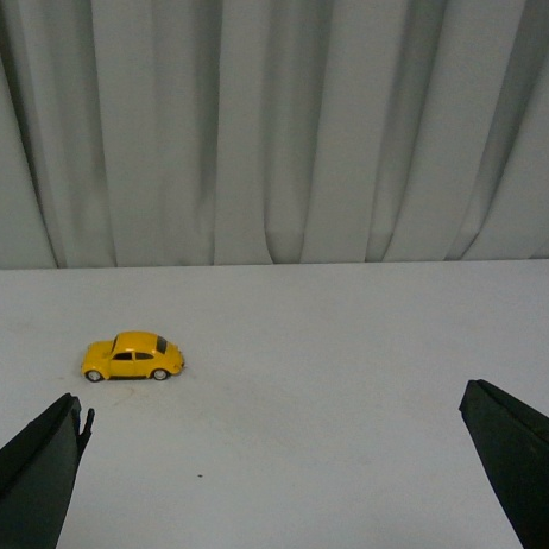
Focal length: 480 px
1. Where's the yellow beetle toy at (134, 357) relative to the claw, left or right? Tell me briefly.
Hmm, left.
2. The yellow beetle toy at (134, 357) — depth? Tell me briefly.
Looks like 0.46 m.
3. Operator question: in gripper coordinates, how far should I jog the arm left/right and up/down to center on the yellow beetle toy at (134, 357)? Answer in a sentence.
You'd move 0.09 m to the left and 0.22 m down.
